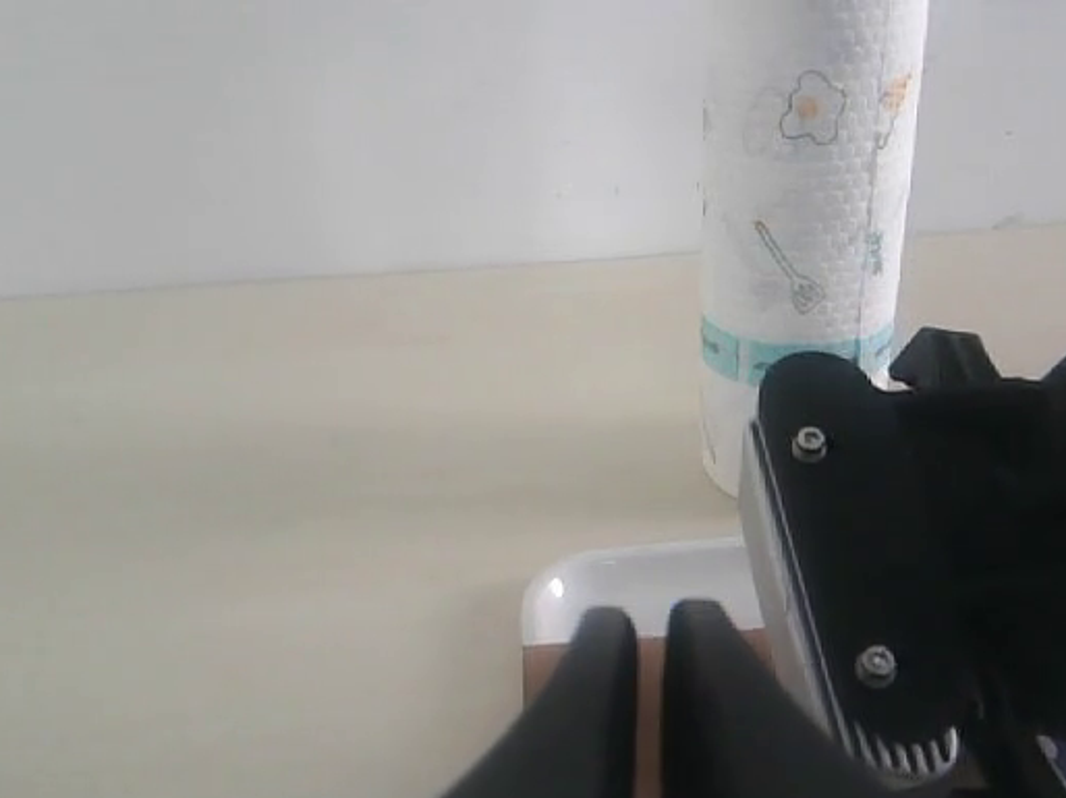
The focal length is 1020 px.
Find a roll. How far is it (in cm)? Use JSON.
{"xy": [811, 98], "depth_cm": 35.0}
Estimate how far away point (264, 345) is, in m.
0.583
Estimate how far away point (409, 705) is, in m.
0.357
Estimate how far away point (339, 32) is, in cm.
58.1
